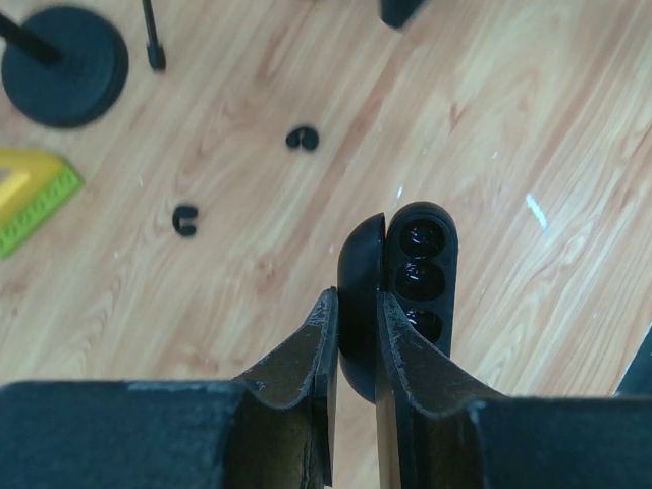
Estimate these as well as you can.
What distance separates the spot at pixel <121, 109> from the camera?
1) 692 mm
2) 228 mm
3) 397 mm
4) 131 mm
3
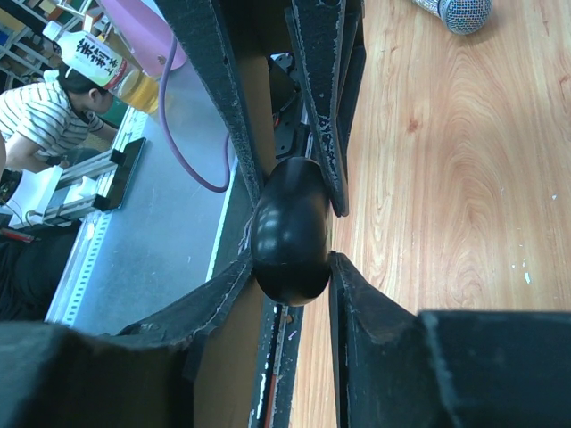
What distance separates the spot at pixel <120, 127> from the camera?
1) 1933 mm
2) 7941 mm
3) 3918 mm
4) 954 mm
4
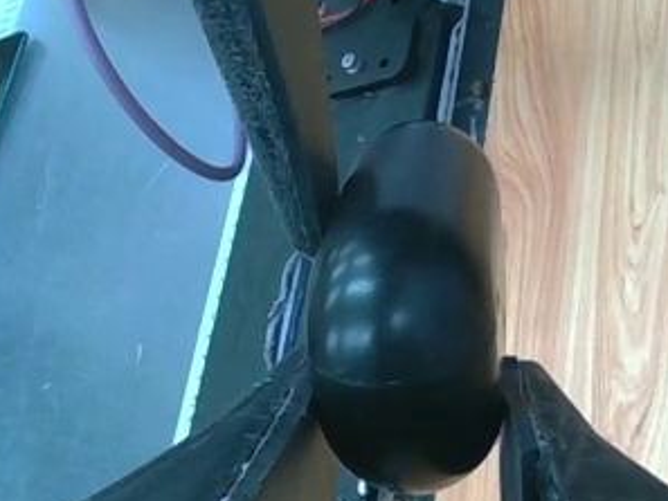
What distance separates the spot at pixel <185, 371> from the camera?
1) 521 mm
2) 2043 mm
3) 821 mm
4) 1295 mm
1
